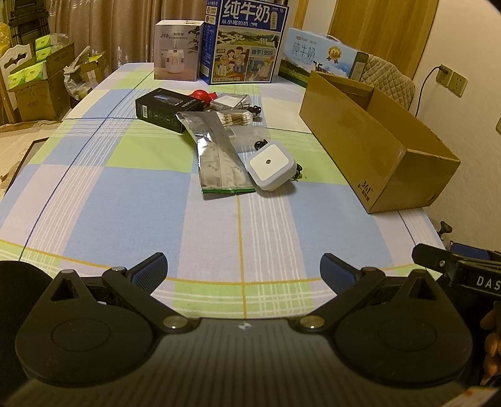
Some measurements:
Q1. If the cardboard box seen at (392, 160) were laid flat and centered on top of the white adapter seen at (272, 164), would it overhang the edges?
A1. yes

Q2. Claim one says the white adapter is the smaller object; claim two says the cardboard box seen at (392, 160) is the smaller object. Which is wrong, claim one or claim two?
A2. claim two

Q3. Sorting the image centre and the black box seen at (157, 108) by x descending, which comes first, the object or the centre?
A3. the centre

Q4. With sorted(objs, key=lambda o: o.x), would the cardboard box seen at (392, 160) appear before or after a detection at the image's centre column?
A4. after

